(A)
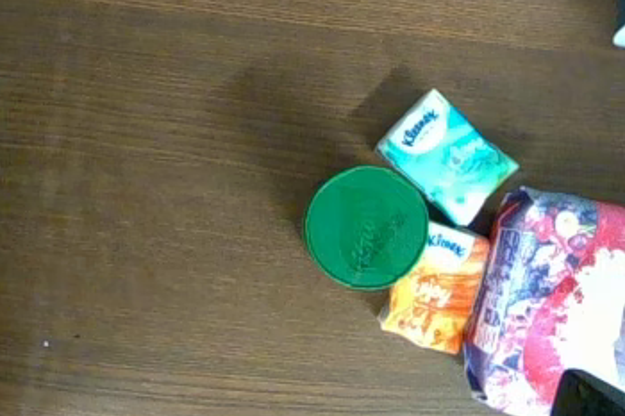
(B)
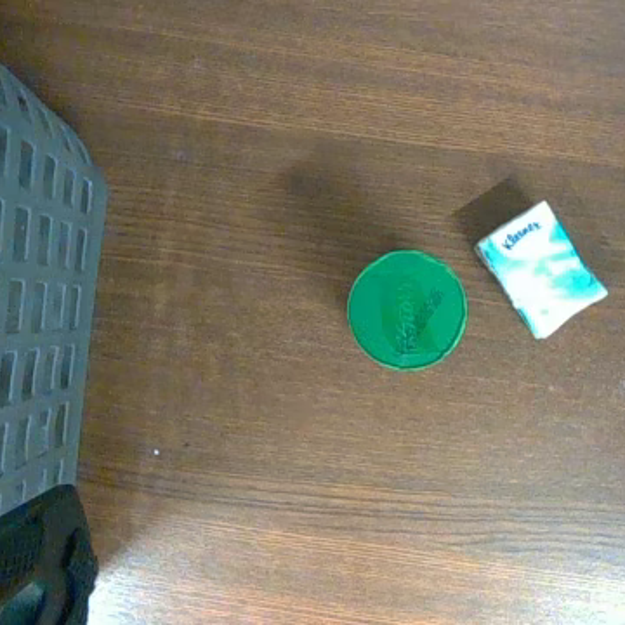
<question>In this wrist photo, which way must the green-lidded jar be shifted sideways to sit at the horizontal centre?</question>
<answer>Left</answer>
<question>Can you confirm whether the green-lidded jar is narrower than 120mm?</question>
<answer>Yes</answer>
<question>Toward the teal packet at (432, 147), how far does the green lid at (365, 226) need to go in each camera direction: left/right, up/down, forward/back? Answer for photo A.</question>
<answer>Right 50mm; up 47mm; forward 50mm</answer>
